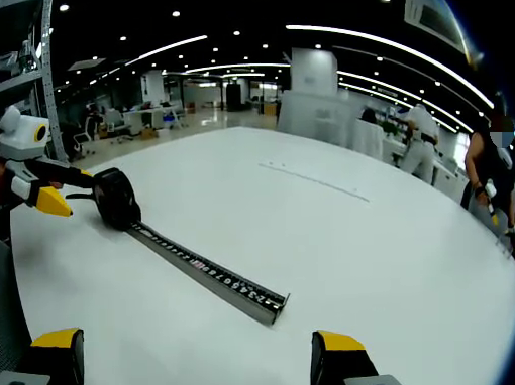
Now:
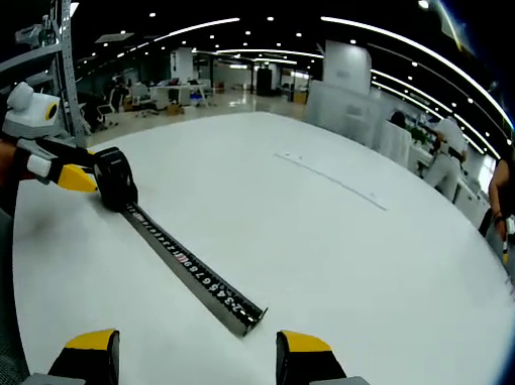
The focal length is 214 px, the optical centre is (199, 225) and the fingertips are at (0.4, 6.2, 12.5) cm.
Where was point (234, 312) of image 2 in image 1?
[260, 304]
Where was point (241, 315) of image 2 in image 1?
[267, 305]
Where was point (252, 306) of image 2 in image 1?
[275, 296]
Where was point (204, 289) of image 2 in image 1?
[227, 289]
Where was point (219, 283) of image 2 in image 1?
[240, 281]
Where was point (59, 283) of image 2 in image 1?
[72, 302]
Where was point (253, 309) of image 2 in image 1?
[276, 298]
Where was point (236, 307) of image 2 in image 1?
[261, 299]
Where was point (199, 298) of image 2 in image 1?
[222, 297]
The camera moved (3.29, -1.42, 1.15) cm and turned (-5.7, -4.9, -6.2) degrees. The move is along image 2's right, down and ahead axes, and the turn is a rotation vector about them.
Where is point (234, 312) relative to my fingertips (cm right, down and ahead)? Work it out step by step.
Same point in image 1: (260, 304)
Lens distortion: small
Without the rotation = (260, 304) rotated by (5.7, 4.9, 6.2) degrees = (270, 289)
Disparity in x = 270 - 234 = 36 px
Pixels from centre = 270 - 199 = 71 px
Depth = (focal length × move right - pixels from centre × move ahead) / disparity = (214 × 3.29 - 71 × 1.15) / 36 = (704.06 - 81.65) / 36 = 622.41 / 36 = 17.3 cm
Right of the camera ≈ 3.1 cm
Down from the camera ≈ 7.6 cm
From the fingertips = (right, down, depth) - fingertips = (3.1, 7.6, 17.3) - (0.4, 6.2, 12.5) = (2.7, 1.4, 4.8) cm
Between the fingers? no
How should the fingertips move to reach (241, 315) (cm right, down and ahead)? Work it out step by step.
Same point in image 1: (267, 305)
Lens distortion: small
Without the rotation = (267, 305) rotated by (5.7, 4.9, 6.2) degrees = (277, 291)
Disparity in x = 277 - 241 = 36 px
Pixels from centre = 277 - 199 = 78 px
Depth = (focal length × move right - pixels from centre × move ahead) / disparity = (214 × 3.29 - 78 × 1.15) / 36 = (704.06 - 89.7) / 36 = 614.36 / 36 = 17.1 cm
Right of the camera ≈ 3.7 cm
Down from the camera ≈ 7.8 cm
From the fingertips = (right, down, depth) - fingertips = (3.7, 7.8, 17.1) - (0.4, 6.2, 12.5) = (3.3, 1.6, 4.6) cm
Between the fingers? no
